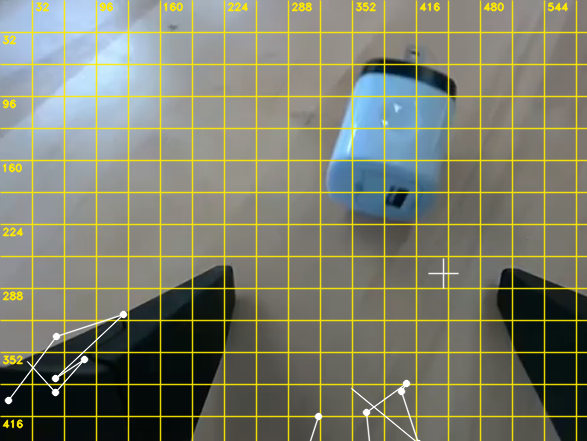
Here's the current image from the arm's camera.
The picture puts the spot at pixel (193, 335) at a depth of 3 inches.
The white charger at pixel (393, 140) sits 4 inches from the camera.
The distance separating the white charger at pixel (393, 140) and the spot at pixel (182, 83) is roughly 4 inches.
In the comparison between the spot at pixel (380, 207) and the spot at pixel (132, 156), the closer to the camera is the spot at pixel (380, 207).
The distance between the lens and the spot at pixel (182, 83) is 6 inches.
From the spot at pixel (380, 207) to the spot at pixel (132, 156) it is 4 inches.
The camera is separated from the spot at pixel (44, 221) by 6 inches.
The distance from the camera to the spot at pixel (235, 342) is 5 inches.
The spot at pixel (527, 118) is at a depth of 5 inches.
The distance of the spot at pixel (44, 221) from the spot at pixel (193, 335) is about 3 inches.
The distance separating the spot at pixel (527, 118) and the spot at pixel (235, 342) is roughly 5 inches.
